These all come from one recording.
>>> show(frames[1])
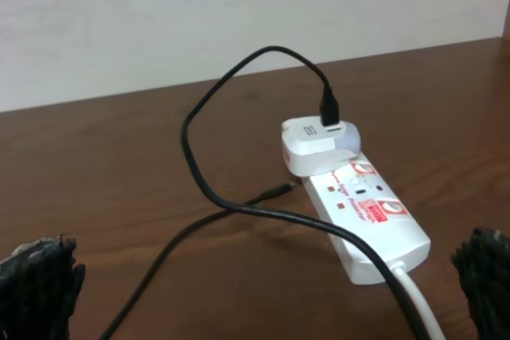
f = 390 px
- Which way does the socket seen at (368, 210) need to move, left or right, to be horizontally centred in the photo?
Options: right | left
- left
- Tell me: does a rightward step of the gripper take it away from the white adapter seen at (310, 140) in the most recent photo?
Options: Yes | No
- No
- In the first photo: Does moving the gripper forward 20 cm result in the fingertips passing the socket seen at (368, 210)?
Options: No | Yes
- Yes
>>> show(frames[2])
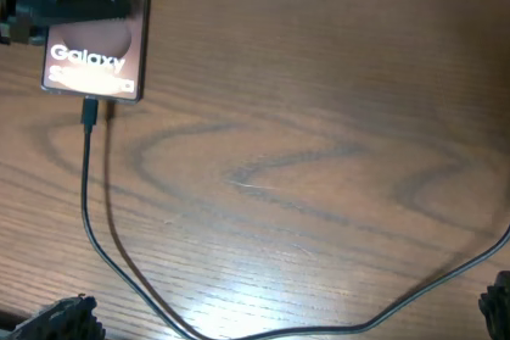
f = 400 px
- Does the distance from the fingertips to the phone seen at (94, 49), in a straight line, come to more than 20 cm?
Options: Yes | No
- Yes
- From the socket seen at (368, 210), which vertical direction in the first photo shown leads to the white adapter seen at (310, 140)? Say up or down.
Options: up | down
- up
